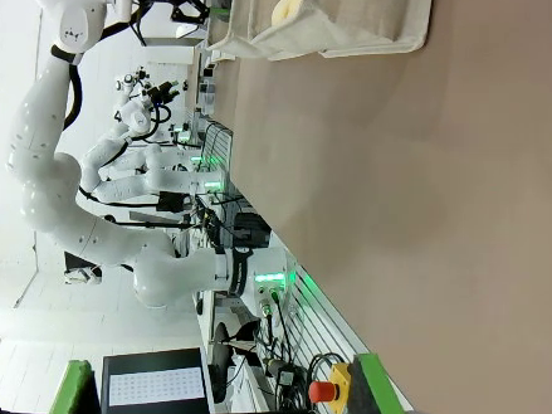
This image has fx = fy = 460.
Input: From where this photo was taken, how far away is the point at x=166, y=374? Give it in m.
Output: 1.416 metres.
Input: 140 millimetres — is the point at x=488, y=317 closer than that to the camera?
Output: No.
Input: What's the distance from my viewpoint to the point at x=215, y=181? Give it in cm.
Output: 231.2 centimetres.
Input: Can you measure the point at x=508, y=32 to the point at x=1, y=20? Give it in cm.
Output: 512.7 centimetres.
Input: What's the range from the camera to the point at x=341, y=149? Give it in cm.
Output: 59.2 centimetres.
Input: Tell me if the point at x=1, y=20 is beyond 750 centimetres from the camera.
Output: No.
